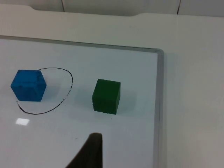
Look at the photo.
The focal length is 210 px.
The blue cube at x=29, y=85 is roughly 76 mm across.
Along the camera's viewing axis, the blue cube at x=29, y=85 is 429 mm out.
